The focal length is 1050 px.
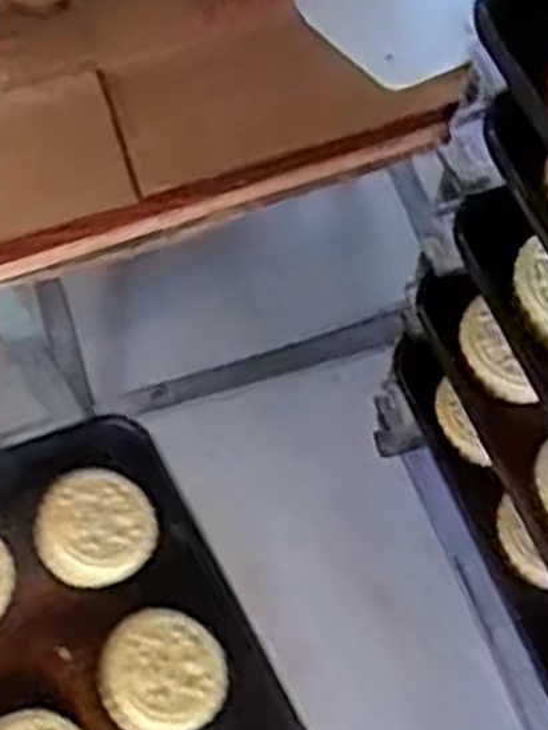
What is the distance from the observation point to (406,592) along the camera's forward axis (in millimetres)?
1089

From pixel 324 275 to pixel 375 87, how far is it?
0.580m

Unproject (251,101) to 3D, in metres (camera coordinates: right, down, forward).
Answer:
(-0.013, -0.160, 0.628)

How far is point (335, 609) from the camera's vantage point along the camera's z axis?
43.32 inches

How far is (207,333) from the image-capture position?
1.228 metres

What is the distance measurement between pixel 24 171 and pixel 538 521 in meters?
0.367

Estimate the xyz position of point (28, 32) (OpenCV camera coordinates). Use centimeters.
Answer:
(-15.5, -21.0, 63.9)

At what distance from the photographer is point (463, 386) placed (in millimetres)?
654

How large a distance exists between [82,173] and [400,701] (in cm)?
66.6

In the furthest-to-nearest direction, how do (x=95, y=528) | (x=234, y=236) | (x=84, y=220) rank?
(x=234, y=236) > (x=95, y=528) > (x=84, y=220)

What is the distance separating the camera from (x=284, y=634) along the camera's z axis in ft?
3.623

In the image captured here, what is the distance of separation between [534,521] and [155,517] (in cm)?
23.4

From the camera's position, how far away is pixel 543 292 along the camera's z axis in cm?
54.8

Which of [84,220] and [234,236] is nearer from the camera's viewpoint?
[84,220]

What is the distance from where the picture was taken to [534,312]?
0.550 metres

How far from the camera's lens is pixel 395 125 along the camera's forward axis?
1.985 ft

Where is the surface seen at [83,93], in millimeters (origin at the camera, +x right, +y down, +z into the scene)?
(-119, -169, 639)

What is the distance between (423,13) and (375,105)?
0.071 meters

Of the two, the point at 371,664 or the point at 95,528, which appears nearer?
the point at 95,528

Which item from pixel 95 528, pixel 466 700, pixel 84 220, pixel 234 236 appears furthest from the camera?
pixel 234 236

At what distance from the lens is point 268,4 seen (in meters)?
0.657

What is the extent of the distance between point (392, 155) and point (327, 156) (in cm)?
4.3

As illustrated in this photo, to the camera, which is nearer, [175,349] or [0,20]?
[0,20]
